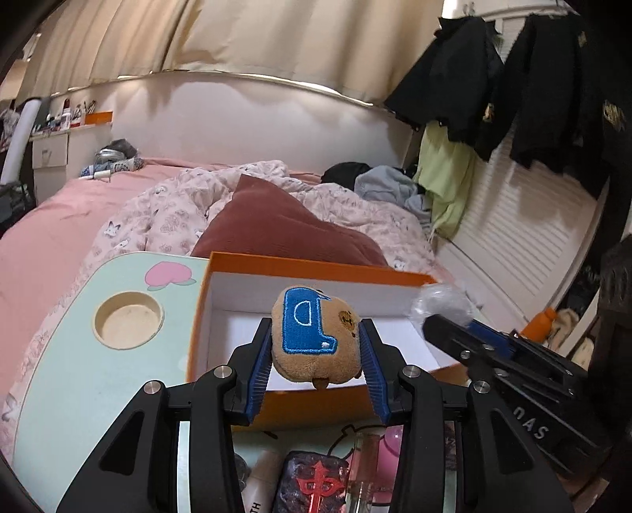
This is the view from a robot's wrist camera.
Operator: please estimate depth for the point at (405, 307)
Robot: About 282mm from the camera.
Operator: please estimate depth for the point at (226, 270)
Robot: About 204mm from the camera.
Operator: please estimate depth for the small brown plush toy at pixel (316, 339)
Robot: About 99mm from the camera.
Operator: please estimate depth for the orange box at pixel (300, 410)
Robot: About 122mm from the camera.
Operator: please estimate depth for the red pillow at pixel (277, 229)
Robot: About 343mm from the camera.
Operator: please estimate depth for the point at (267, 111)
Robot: About 1088mm from the camera.
